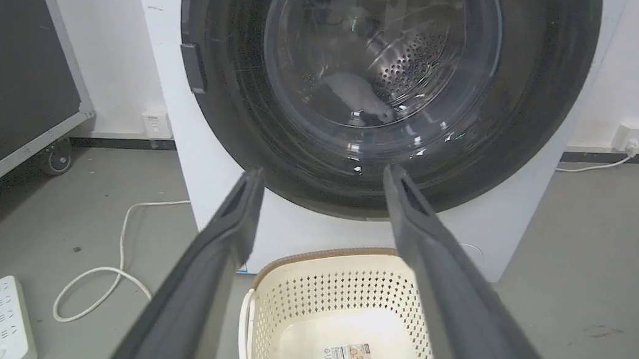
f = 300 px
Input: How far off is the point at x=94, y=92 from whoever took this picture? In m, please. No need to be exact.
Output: 1.04m
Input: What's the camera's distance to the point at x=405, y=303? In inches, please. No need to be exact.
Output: 22in
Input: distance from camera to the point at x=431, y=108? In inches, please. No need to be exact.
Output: 18in
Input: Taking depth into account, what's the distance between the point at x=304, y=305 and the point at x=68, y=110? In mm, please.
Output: 1006mm
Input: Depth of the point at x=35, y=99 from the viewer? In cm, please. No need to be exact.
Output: 85cm
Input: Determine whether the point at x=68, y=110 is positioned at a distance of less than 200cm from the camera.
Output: Yes
